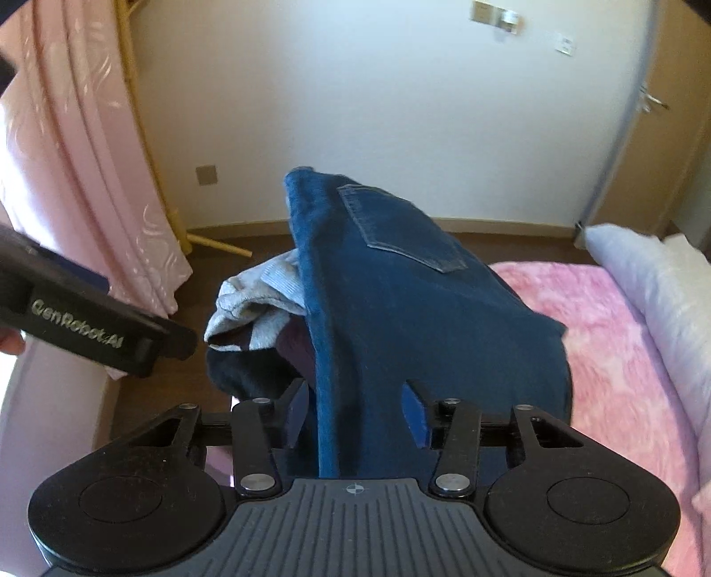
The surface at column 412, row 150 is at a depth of 1186 millimeters.
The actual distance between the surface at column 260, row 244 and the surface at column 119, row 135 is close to 820 millimeters.
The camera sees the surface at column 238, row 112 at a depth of 1012 millimeters.
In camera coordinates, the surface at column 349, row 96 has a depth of 1011 millimeters.
